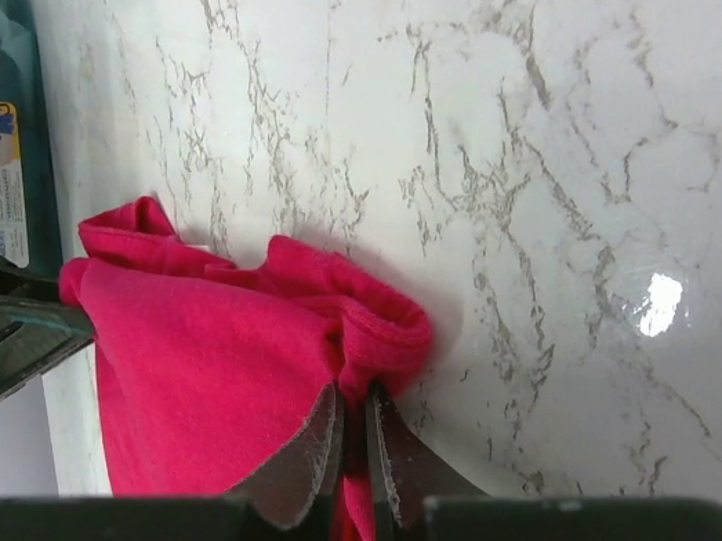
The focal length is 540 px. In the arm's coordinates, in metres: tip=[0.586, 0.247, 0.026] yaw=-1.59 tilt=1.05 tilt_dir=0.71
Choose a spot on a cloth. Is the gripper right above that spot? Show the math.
Cloth: pixel (218, 353)
Spot straight below the gripper: (381, 393)
Gap right in the picture ≈ -0.063 m
Gap up in the picture ≈ 0.004 m
Picture right, in the arm's axes = (cos(yaw), sin(yaw)) = (cos(-1.59), sin(-1.59)) = (-0.019, -1.000)
Picture up, in the arm's axes = (-sin(yaw), cos(yaw)) = (1.000, -0.019)
Move = gap right × picture right + gap up × picture up = -0.063 × (-0.019, -1.000) + 0.004 × (1.000, -0.019) = (0.005, 0.063) m
New position = tip + move = (0.586, 0.247) + (0.005, 0.063) = (0.591, 0.310) m
Length of the move = √(0.005² + 0.063²) = 0.063 m
Lined up (within 0.02 m)? 0.063 ≥ 0.02, so no
